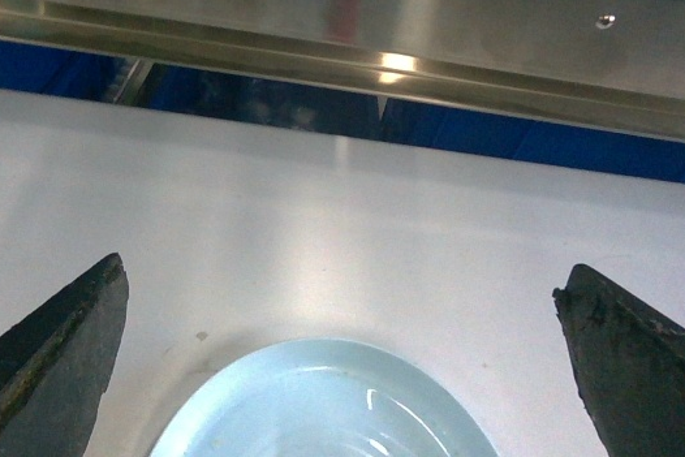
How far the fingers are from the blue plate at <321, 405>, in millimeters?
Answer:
Approximately 206mm.
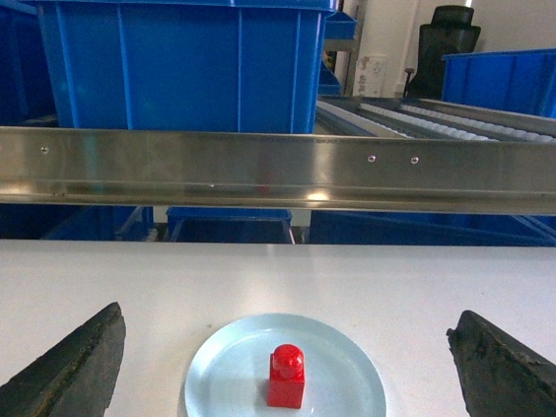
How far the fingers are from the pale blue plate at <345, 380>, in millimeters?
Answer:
Approximately 320mm.
